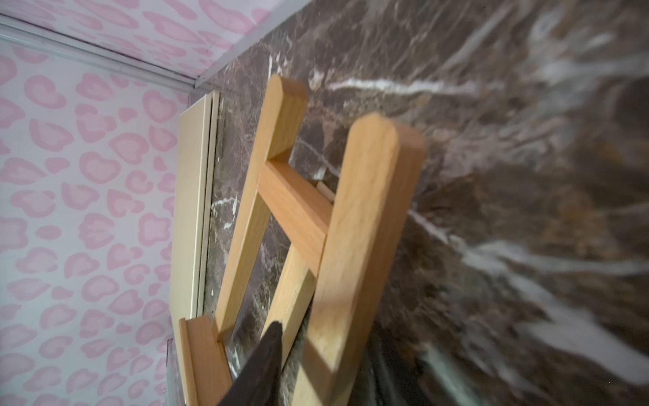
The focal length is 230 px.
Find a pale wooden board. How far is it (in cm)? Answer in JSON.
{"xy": [386, 147], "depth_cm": 5.8}
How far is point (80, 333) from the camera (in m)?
0.600
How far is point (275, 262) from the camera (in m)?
0.174
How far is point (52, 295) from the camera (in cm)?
55.1
